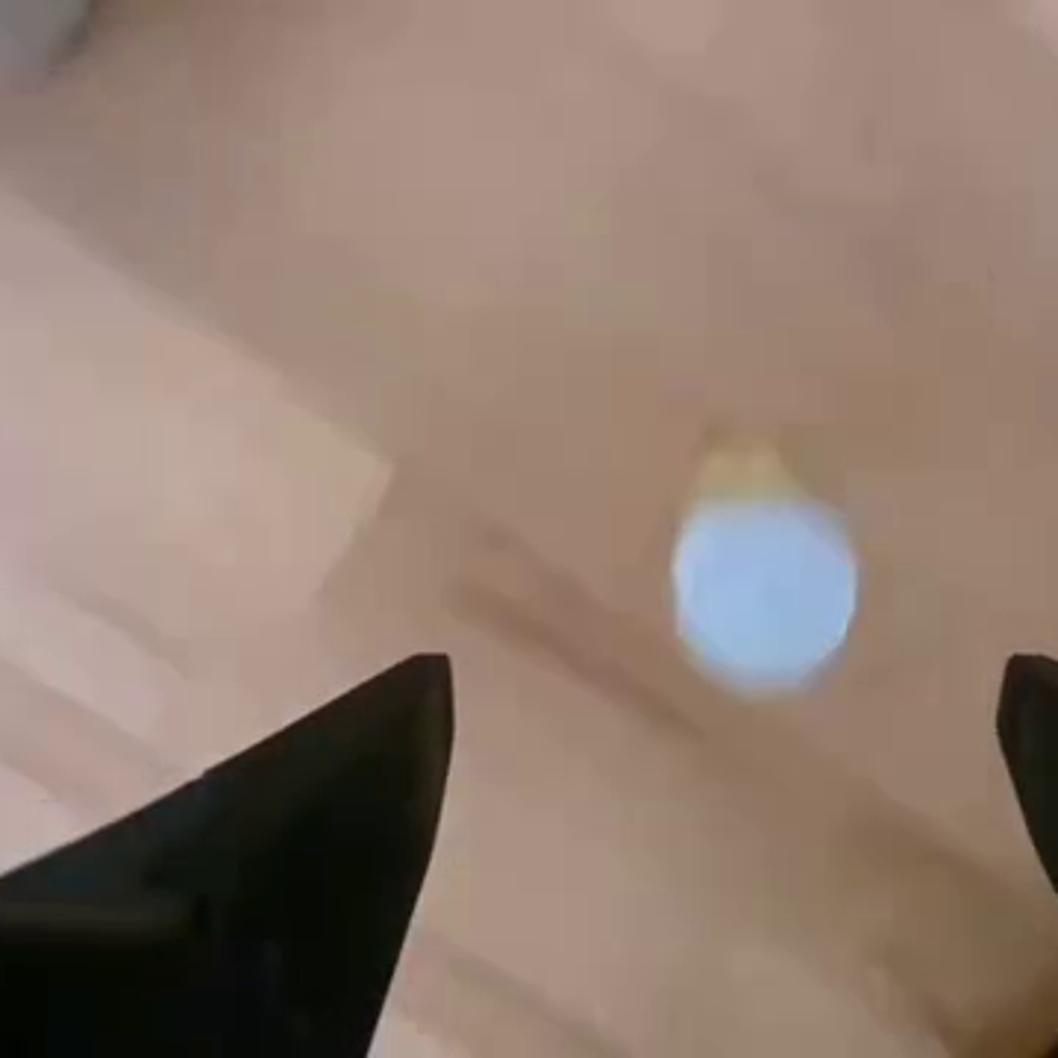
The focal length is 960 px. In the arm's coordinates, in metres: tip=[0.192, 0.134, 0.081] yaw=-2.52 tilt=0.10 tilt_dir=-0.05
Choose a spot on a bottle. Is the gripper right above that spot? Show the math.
Bottle: pixel (765, 598)
Going straight down, the gripper lands at: (747, 601)
Gap right in the image: about 0.002 m
Gap up in the image: about 0.001 m
Image right, in the arm's axes = (cos(yaw), sin(yaw)) = (cos(-2.52), sin(-2.52)) = (-0.813, -0.582)
Image up, in the arm's axes = (-sin(yaw), cos(yaw)) = (0.582, -0.813)
Move = gap right * image right + gap up * image up = 0.002 * (-0.813, -0.582) + 0.001 * (0.582, -0.813) = (-0.001, -0.002) m
Goal = tip + move = (0.192, 0.134) + (-0.001, -0.002) = (0.191, 0.132) m
Length of the move = sqrt((-0.001)^2 + (-0.002)^2) = 0.002 m
Lined up (within 0.02 m)? 0.002 < 0.02, so yes
